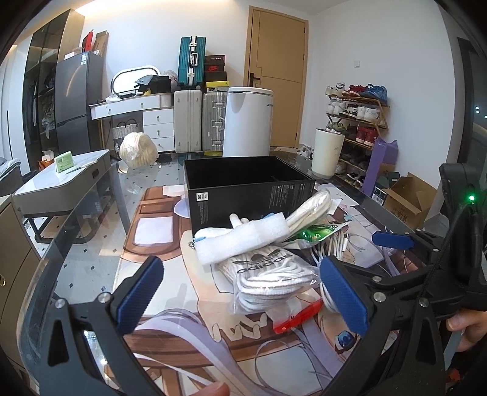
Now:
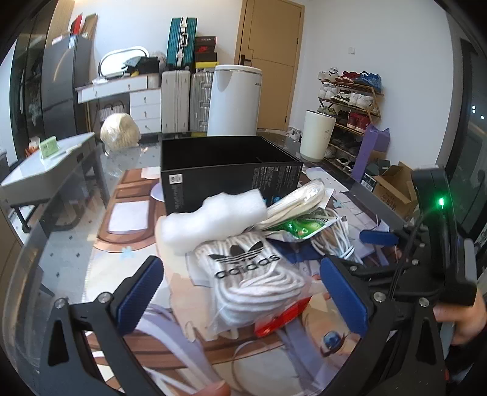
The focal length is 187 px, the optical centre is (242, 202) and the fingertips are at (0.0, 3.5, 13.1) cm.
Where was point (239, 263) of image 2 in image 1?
[258, 263]
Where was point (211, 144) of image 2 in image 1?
[231, 164]
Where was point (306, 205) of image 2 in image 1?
[316, 214]
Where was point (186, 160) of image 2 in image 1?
[210, 179]
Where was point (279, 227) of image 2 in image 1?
[295, 237]
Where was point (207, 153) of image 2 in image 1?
[228, 173]
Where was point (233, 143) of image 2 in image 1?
[251, 164]
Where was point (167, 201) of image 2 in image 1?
[193, 217]
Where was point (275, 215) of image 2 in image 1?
[290, 227]
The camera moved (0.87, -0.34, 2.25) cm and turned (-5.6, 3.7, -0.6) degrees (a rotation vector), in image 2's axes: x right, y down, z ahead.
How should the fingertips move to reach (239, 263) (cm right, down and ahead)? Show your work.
In image 1: (258, 263)
Lens distortion: too large to triangulate
Estimated depth ≈ 12.9 cm
Right of the camera = (x - centre x) * depth / focal length = (239 - 242) * 12.9 / 187 = -0.2 cm
Down from the camera = (y - centre y) * depth / focal length = (263 - 202) * 12.9 / 187 = 4.2 cm
Offset = (right, down, depth) - fingertips = (-0.2, 4.2, 12.9) - (0.0, 3.5, 13.1) = (-0.2, 0.7, -0.2) cm
Between the fingers? yes
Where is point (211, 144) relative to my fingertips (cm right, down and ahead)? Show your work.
In image 1: (231, 164)
Lens distortion: small
Without the rotation = (231, 164) rotated by (5.6, -3.7, 0.6) degrees = (219, 144)
Parallax in x = 219 - 211 = 8 px, too small to triangulate
Estimated depth ≈ 27.4 cm
Right of the camera ≈ -4.7 cm
Down from the camera ≈ -8.9 cm
Offset = (right, down, depth) - fingertips = (-4.7, -8.9, 27.4) - (0.0, 3.5, 13.1) = (-4.7, -12.4, 14.3) cm
Between the fingers? no
